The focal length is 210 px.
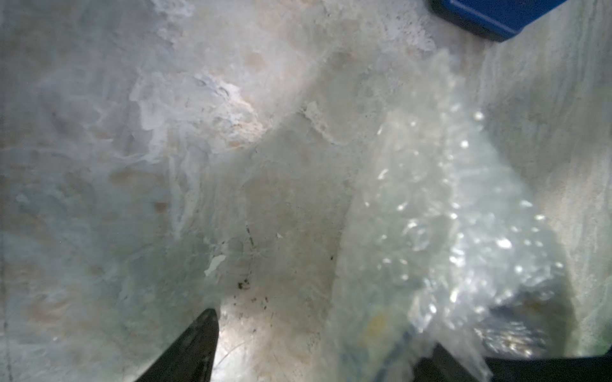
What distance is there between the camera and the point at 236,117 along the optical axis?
0.10 m

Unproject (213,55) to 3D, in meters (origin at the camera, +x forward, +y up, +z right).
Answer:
(0.092, 0.056, -0.039)

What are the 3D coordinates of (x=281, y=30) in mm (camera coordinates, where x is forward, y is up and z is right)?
(99, 71, -10)

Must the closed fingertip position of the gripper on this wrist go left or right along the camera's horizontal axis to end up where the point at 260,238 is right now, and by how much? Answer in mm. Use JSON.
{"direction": "left", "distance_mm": 21}

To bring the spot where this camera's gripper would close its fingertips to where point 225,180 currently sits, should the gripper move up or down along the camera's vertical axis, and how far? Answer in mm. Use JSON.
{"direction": "up", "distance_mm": 56}

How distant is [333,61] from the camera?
0.11m

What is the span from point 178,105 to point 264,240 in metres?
0.07

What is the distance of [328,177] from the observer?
0.373 feet

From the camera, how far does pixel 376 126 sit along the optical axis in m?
0.12

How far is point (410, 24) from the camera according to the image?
118mm

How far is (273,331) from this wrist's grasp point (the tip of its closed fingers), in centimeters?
3.0

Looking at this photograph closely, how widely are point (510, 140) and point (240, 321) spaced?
208mm

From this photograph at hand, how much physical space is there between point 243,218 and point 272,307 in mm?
47

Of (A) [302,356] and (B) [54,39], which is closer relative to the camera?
(B) [54,39]

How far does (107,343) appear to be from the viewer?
9.2 cm

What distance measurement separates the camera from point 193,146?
0.09 meters

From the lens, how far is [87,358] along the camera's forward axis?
90mm

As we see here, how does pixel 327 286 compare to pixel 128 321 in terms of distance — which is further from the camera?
pixel 327 286

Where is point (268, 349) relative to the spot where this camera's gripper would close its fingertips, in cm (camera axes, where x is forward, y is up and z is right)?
(1.9, -2.7, -1.8)

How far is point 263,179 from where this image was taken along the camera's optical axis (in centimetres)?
10.4

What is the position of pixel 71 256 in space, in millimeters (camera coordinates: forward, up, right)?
(85, -23, -92)

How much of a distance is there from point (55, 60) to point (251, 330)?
13.2 cm

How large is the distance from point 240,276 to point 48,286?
73 mm
